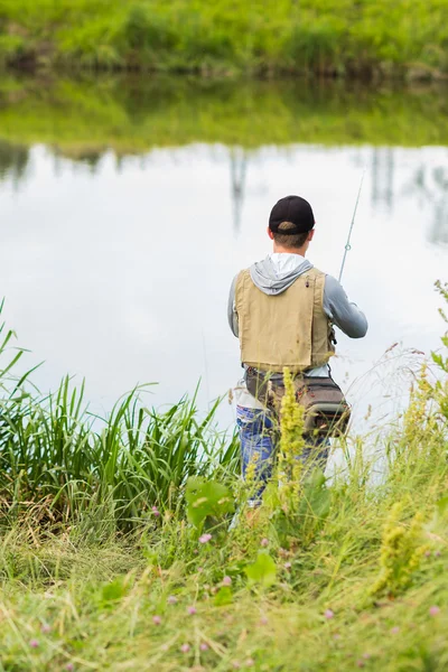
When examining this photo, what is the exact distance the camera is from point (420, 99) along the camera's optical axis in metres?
37.7

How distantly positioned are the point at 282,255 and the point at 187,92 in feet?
113

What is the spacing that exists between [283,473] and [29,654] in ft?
5.47

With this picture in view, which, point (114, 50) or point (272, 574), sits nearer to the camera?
point (272, 574)

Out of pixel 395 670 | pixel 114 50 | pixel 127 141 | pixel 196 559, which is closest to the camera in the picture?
pixel 395 670

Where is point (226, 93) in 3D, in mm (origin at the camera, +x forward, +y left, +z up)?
(40156, -57, 4957)

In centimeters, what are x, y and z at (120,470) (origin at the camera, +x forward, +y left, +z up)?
(756, 40, -52)

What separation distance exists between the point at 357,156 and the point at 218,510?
22146 millimetres

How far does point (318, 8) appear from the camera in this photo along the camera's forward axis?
153ft

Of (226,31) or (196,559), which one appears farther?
(226,31)

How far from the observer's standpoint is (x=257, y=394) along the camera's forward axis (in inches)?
254

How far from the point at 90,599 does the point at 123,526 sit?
101 inches

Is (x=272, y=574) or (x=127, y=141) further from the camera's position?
(x=127, y=141)

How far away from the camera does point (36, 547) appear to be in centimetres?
699

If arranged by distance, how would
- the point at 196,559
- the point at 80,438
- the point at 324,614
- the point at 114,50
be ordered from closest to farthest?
the point at 324,614, the point at 196,559, the point at 80,438, the point at 114,50

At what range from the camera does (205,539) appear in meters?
5.43

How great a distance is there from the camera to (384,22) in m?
44.0

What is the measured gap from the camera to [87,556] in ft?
22.4

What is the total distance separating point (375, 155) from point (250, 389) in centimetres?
2147

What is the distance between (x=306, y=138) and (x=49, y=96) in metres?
9.15

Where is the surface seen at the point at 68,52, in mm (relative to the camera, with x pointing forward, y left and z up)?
(45906, 3625, 6635)

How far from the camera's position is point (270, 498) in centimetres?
581

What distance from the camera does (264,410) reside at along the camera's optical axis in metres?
6.50
